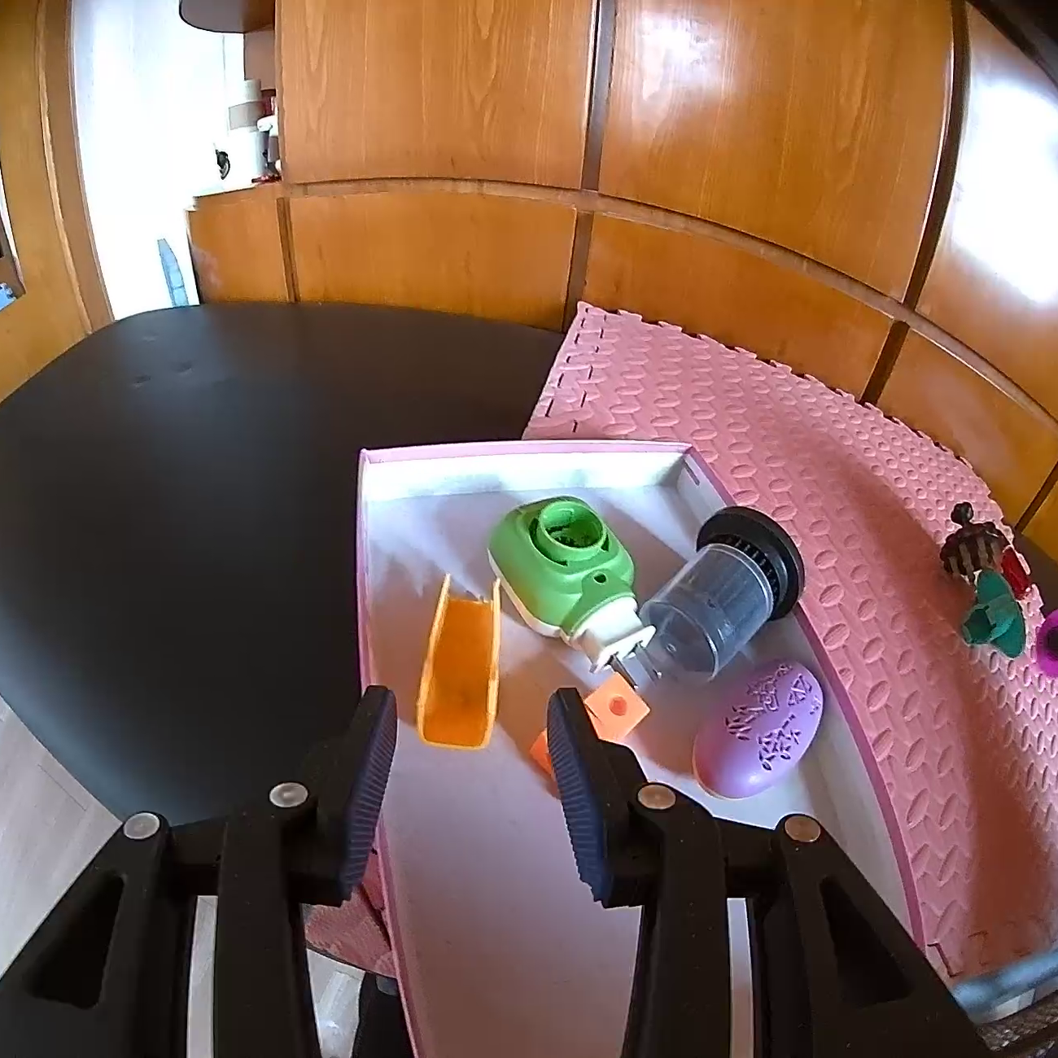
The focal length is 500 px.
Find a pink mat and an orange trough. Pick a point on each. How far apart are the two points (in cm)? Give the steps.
Pink mat: pixel (799, 456), depth ≈ 33.7 cm
Orange trough: pixel (461, 672), depth ≈ 17.1 cm
Gap across the image ≈ 29.9 cm
Depth gap = 33.7 - 17.1 = 16.6 cm
Straight-line distance = sqrt(gap across the image^2 + depth gap^2) = sqrt(29.9^2 + 16.6^2) = 34.2 cm
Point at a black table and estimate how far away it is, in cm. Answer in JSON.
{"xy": [148, 489], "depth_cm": 32.8}
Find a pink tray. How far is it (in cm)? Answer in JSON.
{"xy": [872, 758], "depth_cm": 14.4}
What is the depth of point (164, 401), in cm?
41.7
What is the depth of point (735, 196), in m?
0.35
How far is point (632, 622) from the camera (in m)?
0.19
